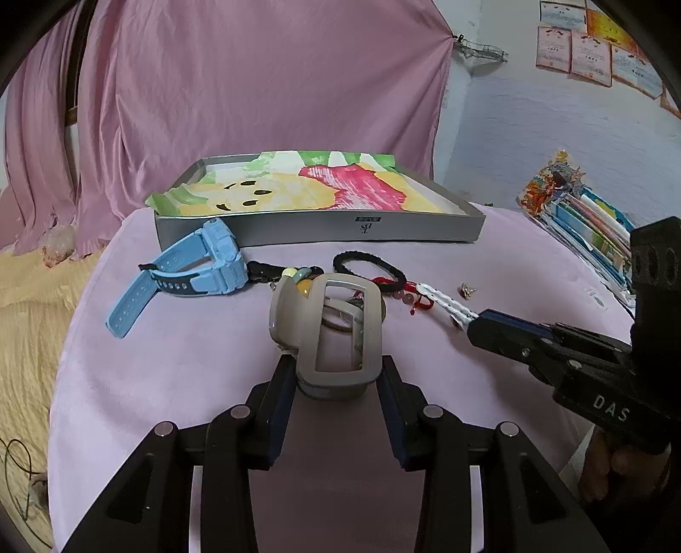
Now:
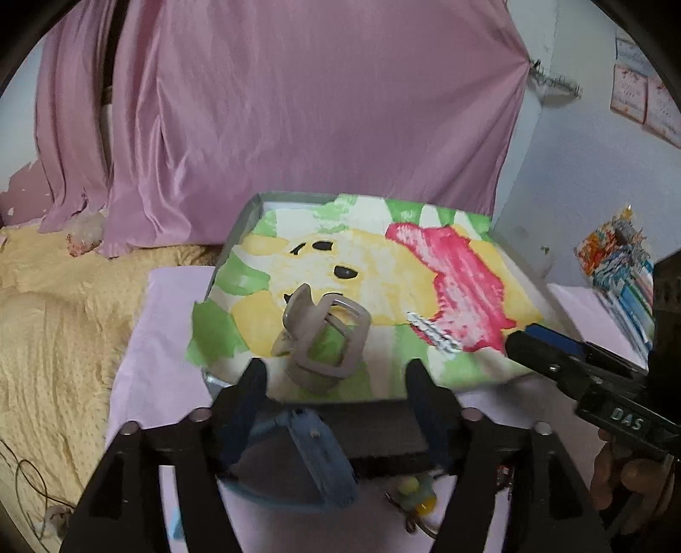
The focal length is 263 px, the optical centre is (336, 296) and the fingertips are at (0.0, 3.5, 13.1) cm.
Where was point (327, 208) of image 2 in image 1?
[253, 163]
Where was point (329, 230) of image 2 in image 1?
[254, 176]
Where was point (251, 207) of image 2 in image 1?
[196, 168]
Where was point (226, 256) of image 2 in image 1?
[177, 186]
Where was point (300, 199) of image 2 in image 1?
[233, 160]
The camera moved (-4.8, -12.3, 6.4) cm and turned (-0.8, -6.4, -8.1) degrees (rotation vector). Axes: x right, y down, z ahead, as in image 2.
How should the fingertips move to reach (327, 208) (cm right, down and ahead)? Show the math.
In image 1: (253, 163)
Lens distortion: too large to triangulate
Estimated depth: about 30.6 cm
Right of the camera: about -1.1 cm
Down from the camera: about -10.8 cm
Offset = (right, down, depth) - fingertips = (-1.1, -10.8, 30.6) - (0.0, 3.5, 13.1) = (-1.1, -14.3, 17.5) cm
Between the fingers? no
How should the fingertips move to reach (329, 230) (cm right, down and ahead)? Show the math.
In image 1: (254, 176)
Lens distortion: too large to triangulate
Estimated depth: about 29.3 cm
Right of the camera = (x - centre x) * depth / focal length = (329 - 336) * 29.3 / 263 = -0.8 cm
Down from the camera = (y - centre y) * depth / focal length = (230 - 296) * 29.3 / 263 = -7.4 cm
Offset = (right, down, depth) - fingertips = (-0.8, -7.4, 29.3) - (0.0, 3.5, 13.1) = (-0.8, -10.9, 16.2) cm
Between the fingers? no
